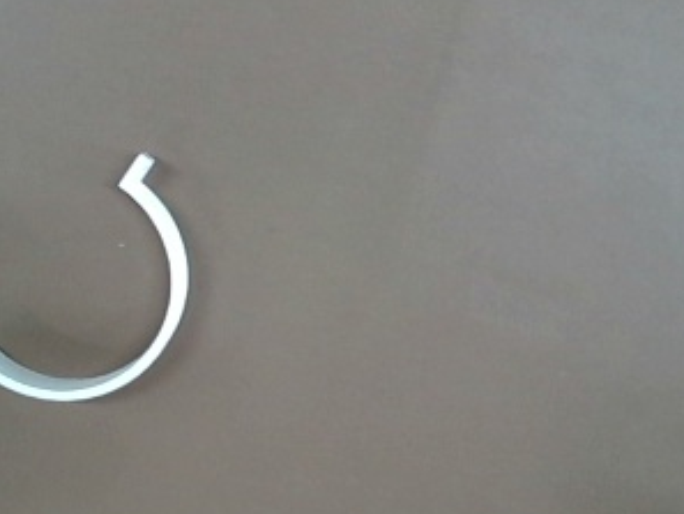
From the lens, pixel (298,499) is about 615 mm away.
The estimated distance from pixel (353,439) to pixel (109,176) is 240 mm.
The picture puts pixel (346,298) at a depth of 597 mm.
